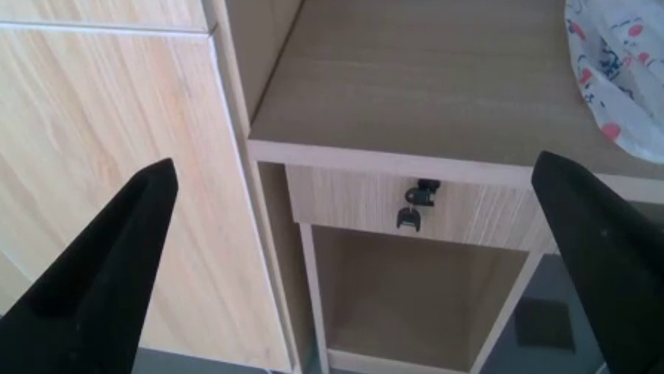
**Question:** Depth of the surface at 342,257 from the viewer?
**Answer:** ~905mm

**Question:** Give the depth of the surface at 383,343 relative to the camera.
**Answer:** ~895mm

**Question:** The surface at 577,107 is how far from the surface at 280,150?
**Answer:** ~285mm

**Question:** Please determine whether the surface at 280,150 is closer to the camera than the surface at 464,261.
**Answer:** yes

